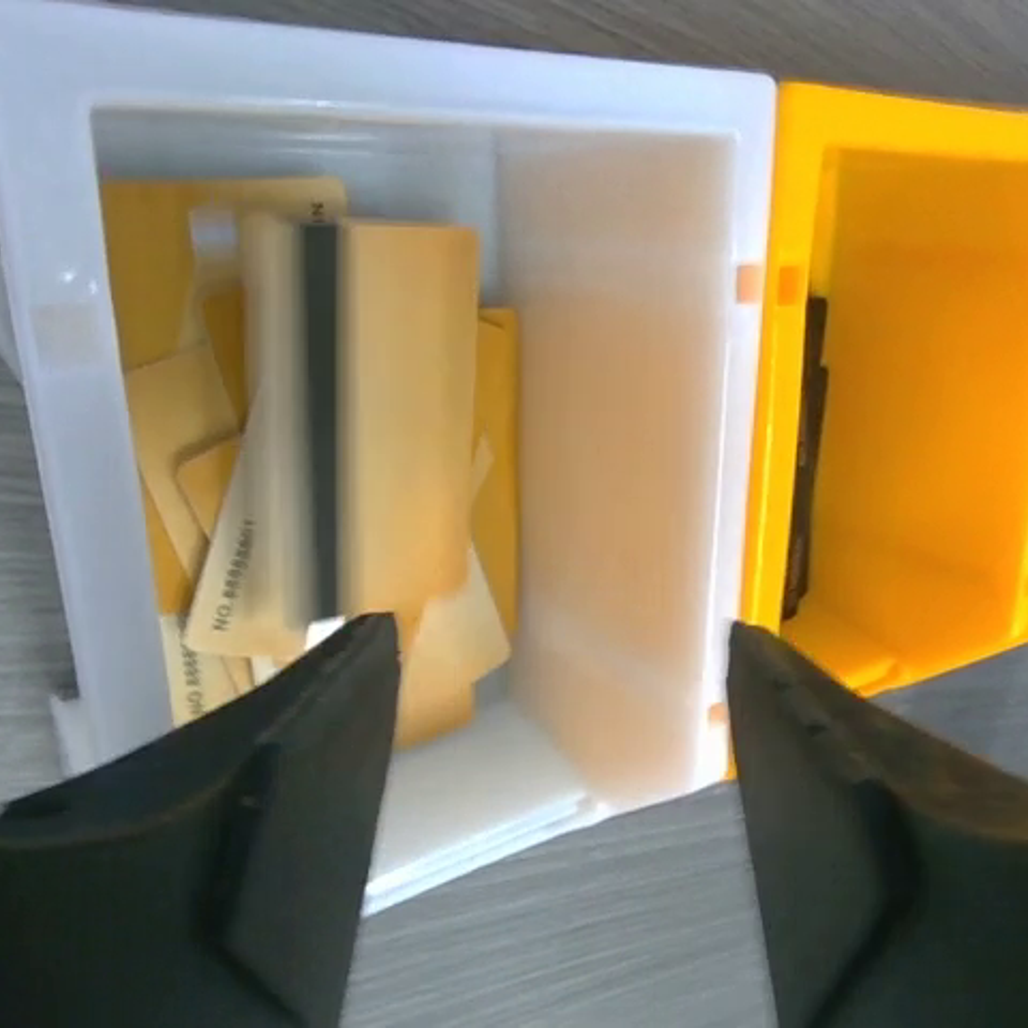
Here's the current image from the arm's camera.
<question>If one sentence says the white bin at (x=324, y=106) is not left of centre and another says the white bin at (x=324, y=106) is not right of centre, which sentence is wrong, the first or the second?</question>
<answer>The first.</answer>
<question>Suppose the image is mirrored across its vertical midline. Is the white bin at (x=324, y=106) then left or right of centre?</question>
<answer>Right.</answer>
